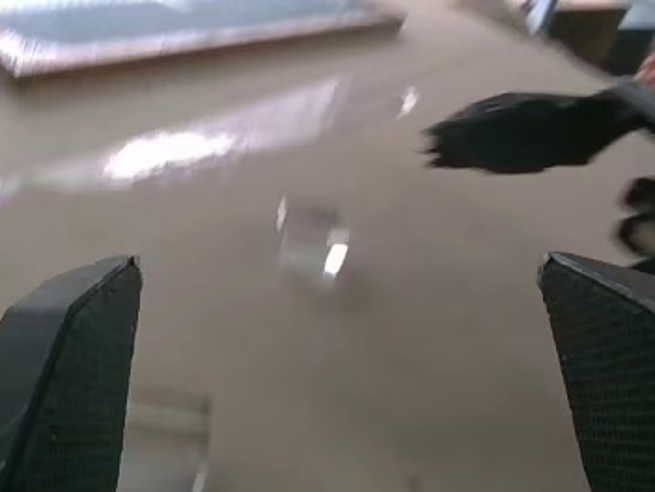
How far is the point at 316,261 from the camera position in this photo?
326 mm

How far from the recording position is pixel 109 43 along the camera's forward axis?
41.3 cm

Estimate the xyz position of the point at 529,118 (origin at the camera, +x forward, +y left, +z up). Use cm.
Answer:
(26.0, -6.9, 4.4)

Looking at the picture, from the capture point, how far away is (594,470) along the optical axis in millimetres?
88

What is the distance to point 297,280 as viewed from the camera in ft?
1.018

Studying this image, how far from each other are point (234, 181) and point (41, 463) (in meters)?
0.300

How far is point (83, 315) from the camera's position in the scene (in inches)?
2.91

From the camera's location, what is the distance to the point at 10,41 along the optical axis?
0.372 metres

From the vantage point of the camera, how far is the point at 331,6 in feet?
2.044

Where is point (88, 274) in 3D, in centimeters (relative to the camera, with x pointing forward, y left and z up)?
(8.6, 2.8, -0.3)

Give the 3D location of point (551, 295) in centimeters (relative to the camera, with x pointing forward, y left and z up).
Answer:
(10.5, -3.1, -0.7)

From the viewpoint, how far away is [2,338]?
0.231ft

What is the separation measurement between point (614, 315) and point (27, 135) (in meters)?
0.305

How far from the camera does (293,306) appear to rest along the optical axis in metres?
0.295
